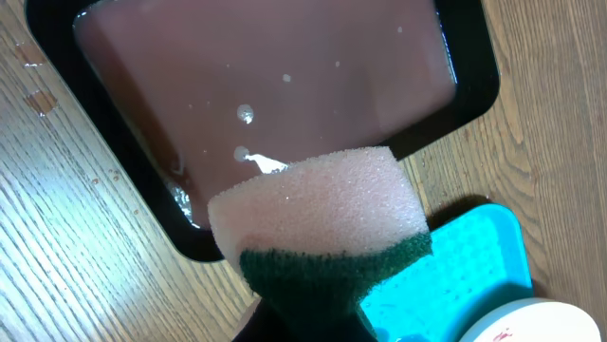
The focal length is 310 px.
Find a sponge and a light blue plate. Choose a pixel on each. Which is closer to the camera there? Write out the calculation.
Sponge: pixel (319, 226), depth: about 7.1 cm
Light blue plate: pixel (422, 308), depth: about 31.3 cm
Comparison: 7.1 < 31.3
Closer: sponge
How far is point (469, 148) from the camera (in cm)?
29.3
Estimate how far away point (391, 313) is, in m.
0.303
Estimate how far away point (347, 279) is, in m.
0.069
